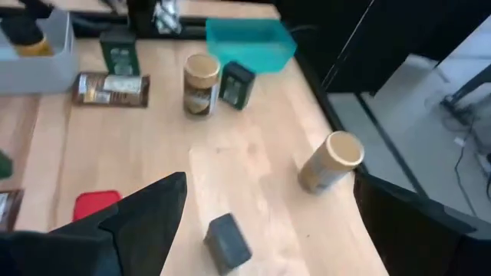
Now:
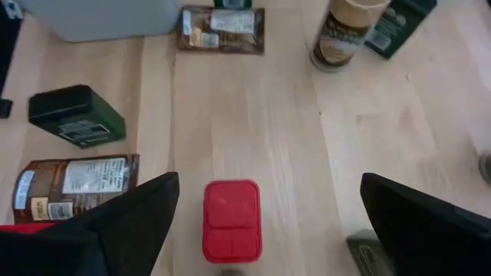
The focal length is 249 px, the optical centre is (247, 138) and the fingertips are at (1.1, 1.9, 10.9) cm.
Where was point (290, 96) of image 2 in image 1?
[166, 137]
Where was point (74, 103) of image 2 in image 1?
out of view
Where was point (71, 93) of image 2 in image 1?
out of view
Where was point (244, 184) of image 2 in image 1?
[109, 193]
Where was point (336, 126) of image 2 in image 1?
[201, 157]
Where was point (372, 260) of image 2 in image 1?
[216, 239]
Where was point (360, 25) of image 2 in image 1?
[204, 87]
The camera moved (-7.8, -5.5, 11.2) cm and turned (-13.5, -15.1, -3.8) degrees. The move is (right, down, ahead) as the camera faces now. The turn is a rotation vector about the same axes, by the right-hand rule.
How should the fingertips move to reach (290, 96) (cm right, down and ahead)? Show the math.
Match in image 1: (166, 137)
Lens distortion: small
Corrected for the turn = (166, 137) rotated by (13.5, 15.1, 3.8) degrees = (235, 75)
Shift in x = 235 - 290 = -55 px
Pixels from centre = 235 - 247 = -12 px
Depth = (focal length · move right - pixels from centre · move ahead) / shift = (249 · (-7.8) - (-12) · 11.2) / (-55) = (-1942.2 - (-134.4)) / (-55) = -1807.8 / (-55) = 32.9 cm
Right of the camera ≈ 5.7 cm
Down from the camera ≈ -5.7 cm
Offset = (right, down, depth) - fingertips = (5.7, -5.7, 32.9) - (1.1, 1.9, 10.9) = (4.6, -7.6, 22.0) cm
Would the fingertips close on that exact spot? no
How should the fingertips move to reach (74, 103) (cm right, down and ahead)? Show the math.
Match in image 1: out of view, so can't triangulate
Estimated depth ≈ 23.4 cm
Right of the camera ≈ -16.4 cm
Down from the camera ≈ -3.4 cm
Offset = (right, down, depth) - fingertips = (-16.4, -3.4, 23.4) - (1.1, 1.9, 10.9) = (-17.5, -5.3, 12.5) cm
Would the fingertips close on that exact spot? no
